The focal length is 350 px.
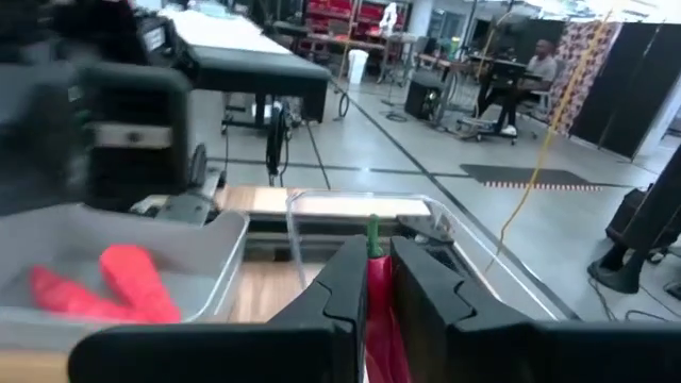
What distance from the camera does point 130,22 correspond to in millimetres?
257

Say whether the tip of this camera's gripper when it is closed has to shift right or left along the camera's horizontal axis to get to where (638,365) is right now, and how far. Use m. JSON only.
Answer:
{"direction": "right", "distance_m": 0.020}

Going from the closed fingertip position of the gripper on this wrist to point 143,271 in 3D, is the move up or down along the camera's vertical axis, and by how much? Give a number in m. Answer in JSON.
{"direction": "down", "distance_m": 0.049}

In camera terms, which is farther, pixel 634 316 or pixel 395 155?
pixel 395 155

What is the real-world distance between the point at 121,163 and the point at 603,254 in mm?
2947

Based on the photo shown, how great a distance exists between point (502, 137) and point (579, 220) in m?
2.397

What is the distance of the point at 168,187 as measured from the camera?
0.177m

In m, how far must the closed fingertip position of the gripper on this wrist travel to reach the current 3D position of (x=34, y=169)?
0.140

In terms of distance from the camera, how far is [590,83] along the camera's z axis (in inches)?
204.22

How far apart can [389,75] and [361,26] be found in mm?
825

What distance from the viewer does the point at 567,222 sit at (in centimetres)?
277.3

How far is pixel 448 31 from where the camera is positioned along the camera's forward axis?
4668 millimetres

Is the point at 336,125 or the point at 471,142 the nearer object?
the point at 336,125

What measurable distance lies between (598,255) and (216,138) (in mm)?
3032

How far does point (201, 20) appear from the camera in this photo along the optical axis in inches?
36.51

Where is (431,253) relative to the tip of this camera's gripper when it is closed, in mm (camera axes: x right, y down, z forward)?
(94, 56, 318)

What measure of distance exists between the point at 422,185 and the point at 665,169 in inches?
59.72

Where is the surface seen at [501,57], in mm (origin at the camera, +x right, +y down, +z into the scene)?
(1975, -1735, 4374)

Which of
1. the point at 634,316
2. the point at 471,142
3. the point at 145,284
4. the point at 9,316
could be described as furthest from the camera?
the point at 471,142

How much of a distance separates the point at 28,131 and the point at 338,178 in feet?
8.593

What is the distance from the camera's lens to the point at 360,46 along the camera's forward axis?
4.692 meters

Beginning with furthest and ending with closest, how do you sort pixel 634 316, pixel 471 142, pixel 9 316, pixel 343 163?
pixel 471 142 → pixel 343 163 → pixel 634 316 → pixel 9 316

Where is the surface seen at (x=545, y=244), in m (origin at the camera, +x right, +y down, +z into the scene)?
(1.377, 0.351, 2.378)

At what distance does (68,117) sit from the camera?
0.140 metres

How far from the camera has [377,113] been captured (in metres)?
4.761

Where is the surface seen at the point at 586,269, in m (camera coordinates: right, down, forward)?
(1.525, 0.484, 2.172)

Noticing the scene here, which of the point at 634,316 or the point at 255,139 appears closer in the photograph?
the point at 634,316
